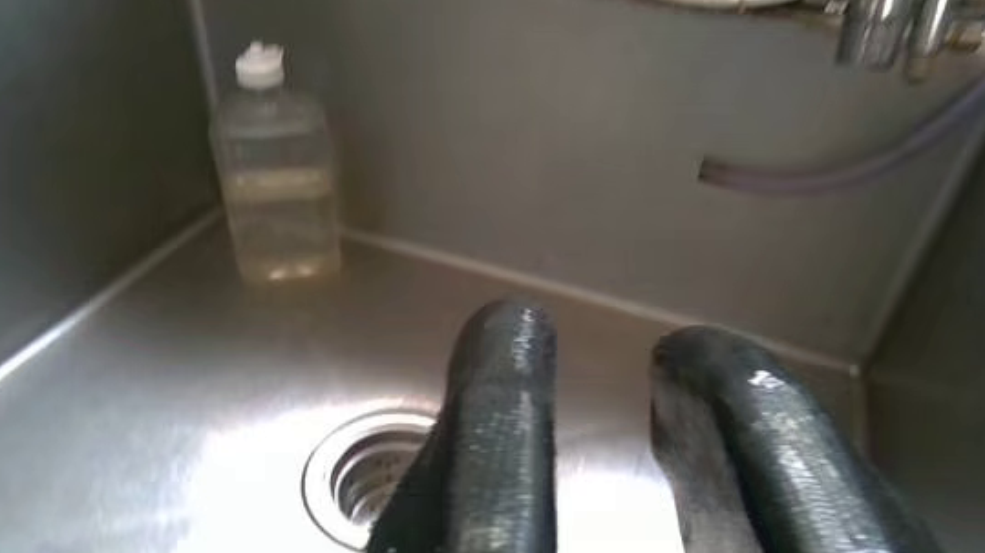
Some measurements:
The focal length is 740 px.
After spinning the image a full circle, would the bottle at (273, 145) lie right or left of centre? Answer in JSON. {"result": "left"}
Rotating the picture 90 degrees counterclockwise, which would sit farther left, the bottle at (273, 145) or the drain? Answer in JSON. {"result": "the bottle"}
